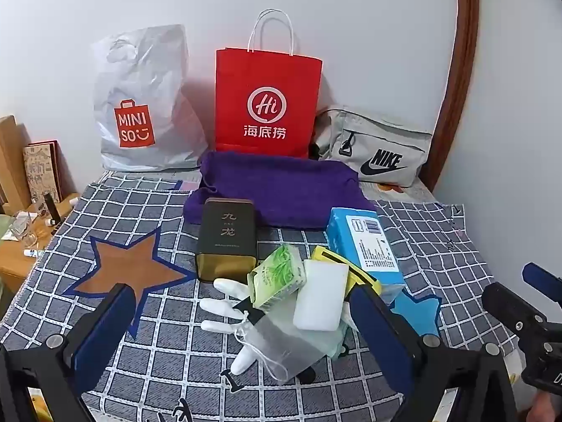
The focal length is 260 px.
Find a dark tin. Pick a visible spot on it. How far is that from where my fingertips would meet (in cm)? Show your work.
Where the fingertips would meet: at (243, 279), depth ≈ 13.1 cm
Dark tin: at (227, 240), depth ≈ 33.3 cm
Ahead = object depth − fingertip depth = 33.3 − 13.1 = 20.2 cm
Right of the fingertips ≈ -2.1 cm
Down from the fingertips ≈ 0.1 cm
Total distance = √(ahead² + right² + down²) = √(20.2² + (-2.1)² + 0.1²) = 20.3 cm
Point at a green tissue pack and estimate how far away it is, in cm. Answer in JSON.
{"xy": [276, 278], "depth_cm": 28.0}
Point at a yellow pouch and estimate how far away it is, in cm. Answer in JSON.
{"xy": [347, 265], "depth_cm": 27.6}
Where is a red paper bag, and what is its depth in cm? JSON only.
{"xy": [269, 102], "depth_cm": 52.3}
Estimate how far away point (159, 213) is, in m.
0.457
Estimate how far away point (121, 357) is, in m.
0.245
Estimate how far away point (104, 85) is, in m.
0.422
